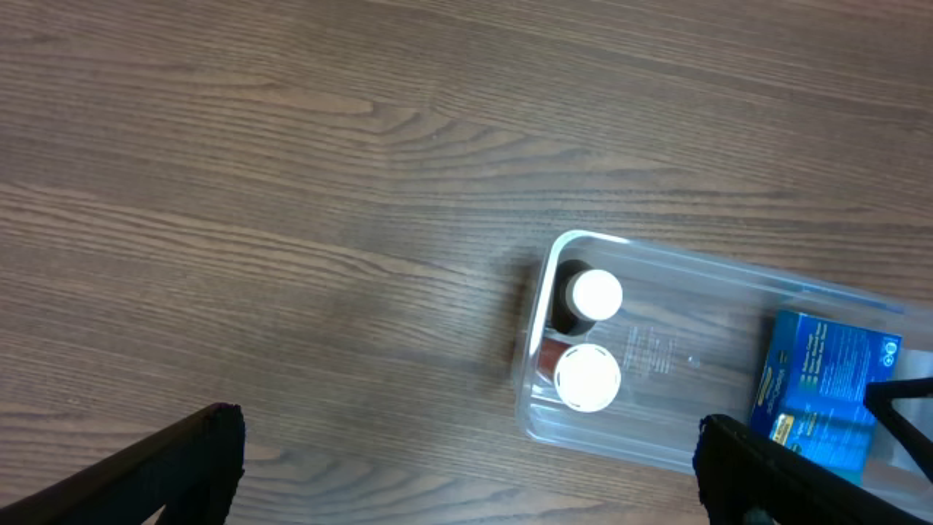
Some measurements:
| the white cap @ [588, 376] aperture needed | 34 millimeters |
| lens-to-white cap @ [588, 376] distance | 240 millimeters |
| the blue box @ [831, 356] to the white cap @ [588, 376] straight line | 242 millimeters |
